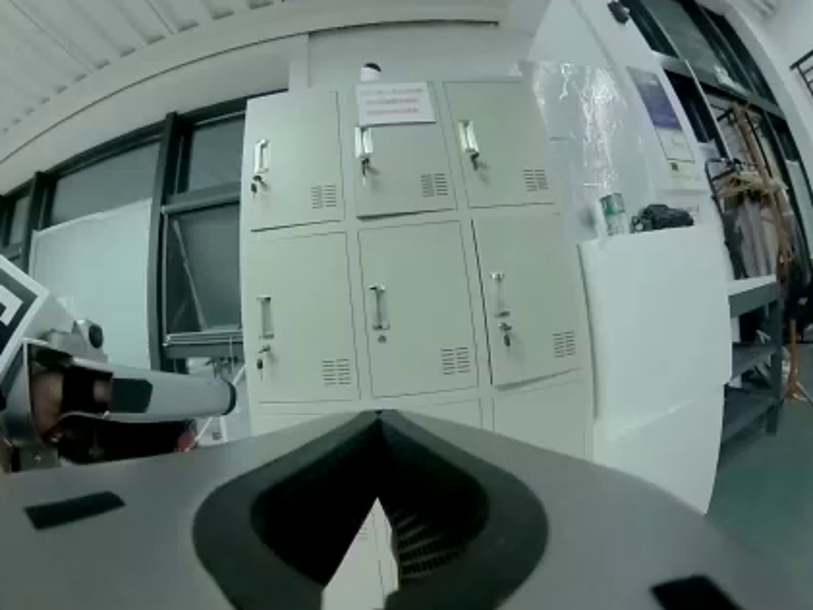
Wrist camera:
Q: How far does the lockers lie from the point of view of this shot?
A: 71.2 cm
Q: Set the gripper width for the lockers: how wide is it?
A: 25.6 cm
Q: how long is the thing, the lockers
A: 41.6 cm
